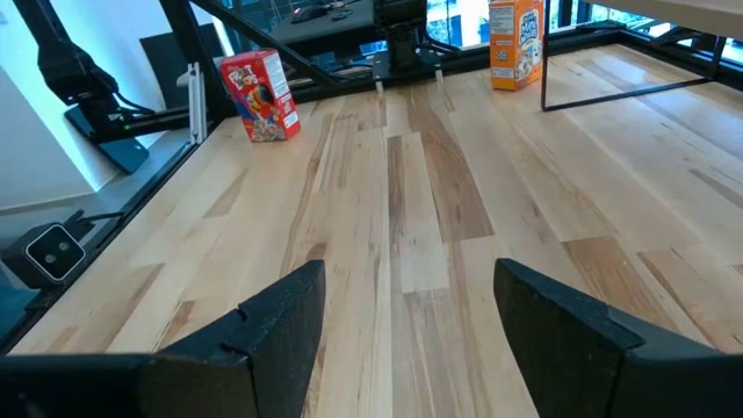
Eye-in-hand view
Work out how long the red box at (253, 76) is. Approximately 4.9 inches.
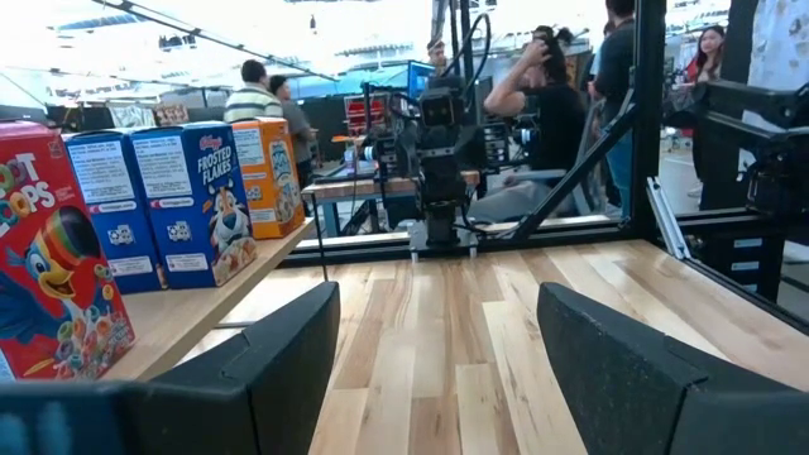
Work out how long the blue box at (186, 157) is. Approximately 4.7 inches.
